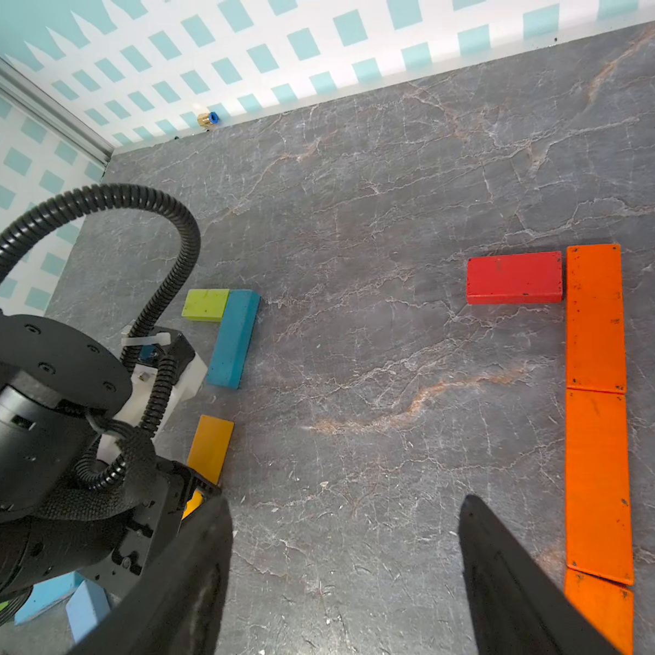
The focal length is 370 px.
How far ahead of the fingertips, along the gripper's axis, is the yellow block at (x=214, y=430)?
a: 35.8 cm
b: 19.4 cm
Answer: b
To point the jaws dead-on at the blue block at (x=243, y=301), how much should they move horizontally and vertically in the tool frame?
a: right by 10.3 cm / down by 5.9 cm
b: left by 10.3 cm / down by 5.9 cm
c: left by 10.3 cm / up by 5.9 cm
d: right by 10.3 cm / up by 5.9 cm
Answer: b
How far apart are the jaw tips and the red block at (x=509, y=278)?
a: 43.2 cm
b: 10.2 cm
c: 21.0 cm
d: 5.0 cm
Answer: c
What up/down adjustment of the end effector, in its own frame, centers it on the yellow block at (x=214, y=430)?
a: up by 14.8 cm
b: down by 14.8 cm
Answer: b
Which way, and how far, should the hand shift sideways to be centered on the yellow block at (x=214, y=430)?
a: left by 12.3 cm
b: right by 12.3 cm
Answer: a
